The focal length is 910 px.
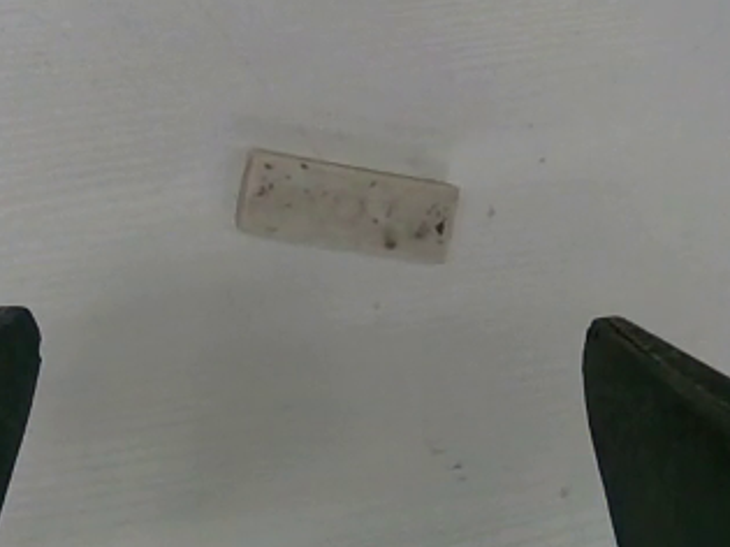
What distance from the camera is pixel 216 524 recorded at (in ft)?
0.807

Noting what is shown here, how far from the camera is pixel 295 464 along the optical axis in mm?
248

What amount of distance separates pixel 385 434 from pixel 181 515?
59 millimetres

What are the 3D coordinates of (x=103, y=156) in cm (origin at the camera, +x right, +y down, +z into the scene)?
(-6.3, -2.8, 21.6)

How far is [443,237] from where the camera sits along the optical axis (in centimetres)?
23.1

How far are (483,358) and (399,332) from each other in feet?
0.085

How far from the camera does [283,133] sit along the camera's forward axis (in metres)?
0.225

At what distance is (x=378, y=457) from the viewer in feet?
0.830

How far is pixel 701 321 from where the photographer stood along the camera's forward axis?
26.8cm

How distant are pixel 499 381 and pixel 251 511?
77mm

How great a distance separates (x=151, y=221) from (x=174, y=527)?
0.273 ft

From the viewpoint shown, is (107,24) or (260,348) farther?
(260,348)

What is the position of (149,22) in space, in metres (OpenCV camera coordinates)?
(-0.051, -0.060, 0.211)

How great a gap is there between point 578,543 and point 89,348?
0.507ft

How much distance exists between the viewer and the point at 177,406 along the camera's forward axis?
0.236m

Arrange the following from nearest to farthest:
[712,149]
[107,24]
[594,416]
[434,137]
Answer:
1. [594,416]
2. [107,24]
3. [434,137]
4. [712,149]

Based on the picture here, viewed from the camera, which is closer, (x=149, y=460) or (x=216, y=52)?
(x=216, y=52)

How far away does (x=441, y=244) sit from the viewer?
23.1 cm

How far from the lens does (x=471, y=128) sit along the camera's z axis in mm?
237

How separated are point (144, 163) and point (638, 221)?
136 mm

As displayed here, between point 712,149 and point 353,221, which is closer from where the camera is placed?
point 353,221

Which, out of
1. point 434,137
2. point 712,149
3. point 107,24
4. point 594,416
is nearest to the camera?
point 594,416

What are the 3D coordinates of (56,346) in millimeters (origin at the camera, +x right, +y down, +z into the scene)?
(-77, 18, 224)
